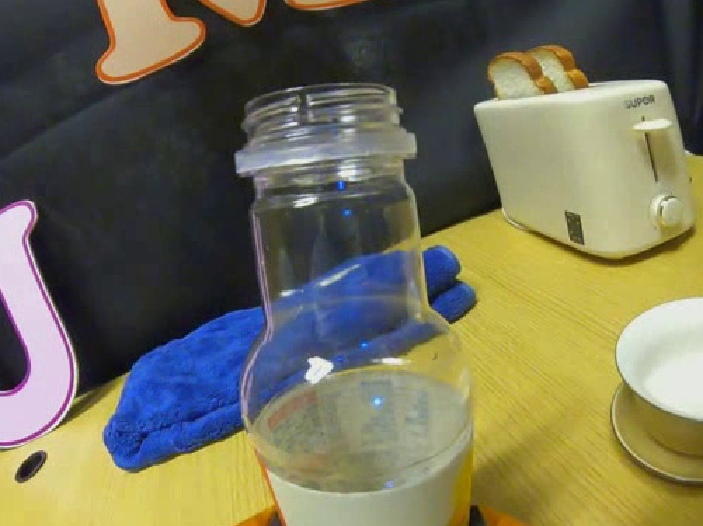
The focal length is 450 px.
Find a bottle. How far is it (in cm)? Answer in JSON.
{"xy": [355, 378], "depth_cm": 8.6}
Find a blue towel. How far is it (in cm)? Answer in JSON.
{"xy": [180, 394], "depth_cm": 31.3}
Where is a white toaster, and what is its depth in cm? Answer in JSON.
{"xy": [585, 142], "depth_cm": 27.7}
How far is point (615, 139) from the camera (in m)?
0.27
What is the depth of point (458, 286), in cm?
34.2
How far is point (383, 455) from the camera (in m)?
0.09
